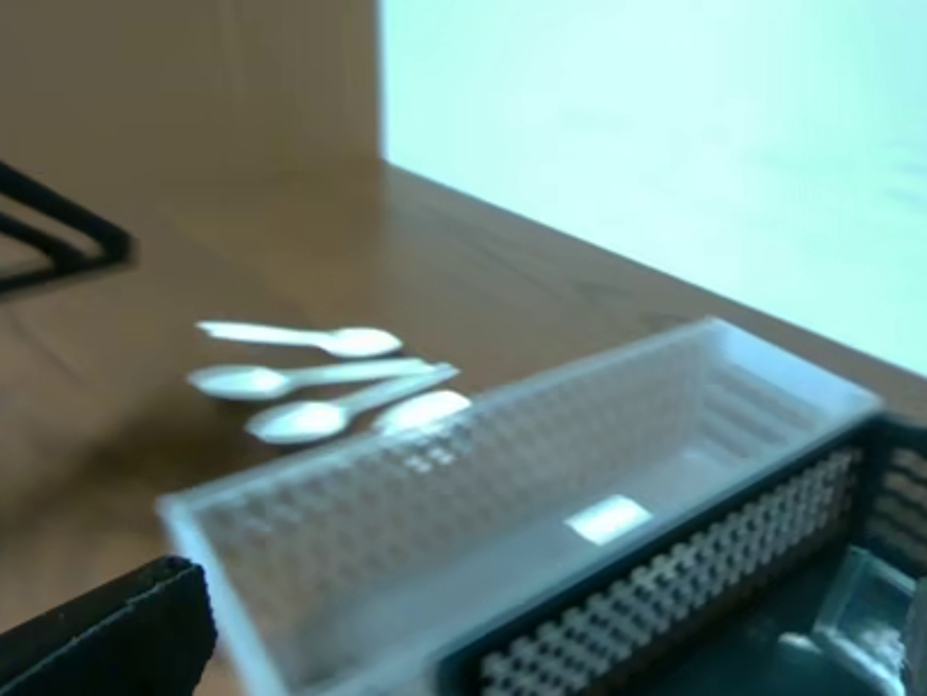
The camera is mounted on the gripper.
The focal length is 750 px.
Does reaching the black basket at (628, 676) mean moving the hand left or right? right
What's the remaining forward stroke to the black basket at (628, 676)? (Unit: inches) 6.7
